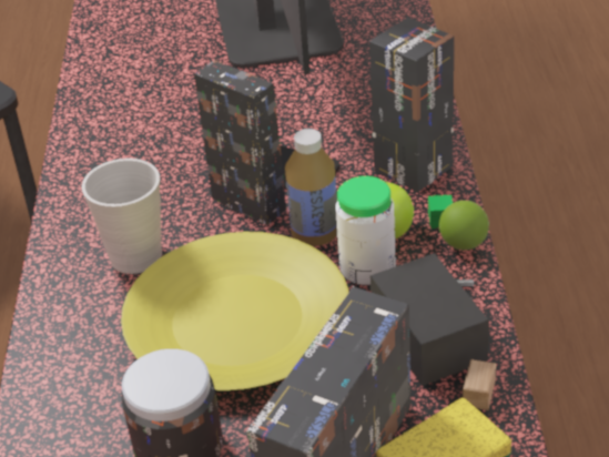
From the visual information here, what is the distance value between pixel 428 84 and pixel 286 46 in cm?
40.3

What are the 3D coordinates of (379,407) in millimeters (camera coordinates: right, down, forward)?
(71, 169, 1153)

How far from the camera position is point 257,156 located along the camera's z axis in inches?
55.72

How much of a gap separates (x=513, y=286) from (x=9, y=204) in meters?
1.137

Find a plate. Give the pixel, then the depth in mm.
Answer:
[235,305], 1368 mm

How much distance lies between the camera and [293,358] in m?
1.285

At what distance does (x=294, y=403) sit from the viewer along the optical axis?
1.062 metres

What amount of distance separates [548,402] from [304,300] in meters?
0.968

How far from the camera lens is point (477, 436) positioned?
117.3 cm

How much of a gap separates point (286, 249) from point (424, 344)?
0.832ft

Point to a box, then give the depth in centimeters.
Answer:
(241, 141), 142.0 centimeters

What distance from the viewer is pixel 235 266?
1413 millimetres

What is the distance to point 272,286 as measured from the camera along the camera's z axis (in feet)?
4.554

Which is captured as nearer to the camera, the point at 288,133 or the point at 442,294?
the point at 442,294

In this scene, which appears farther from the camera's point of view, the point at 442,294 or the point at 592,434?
the point at 592,434

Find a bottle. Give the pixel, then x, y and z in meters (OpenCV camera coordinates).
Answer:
(311,191), at (0.008, -0.042, 1.392)

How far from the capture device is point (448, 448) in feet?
3.819

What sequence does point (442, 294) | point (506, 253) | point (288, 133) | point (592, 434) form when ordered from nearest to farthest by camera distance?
point (442, 294), point (288, 133), point (592, 434), point (506, 253)

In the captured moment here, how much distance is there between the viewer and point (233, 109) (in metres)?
1.396

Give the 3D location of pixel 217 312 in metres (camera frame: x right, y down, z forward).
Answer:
(-0.096, 0.093, 1.362)
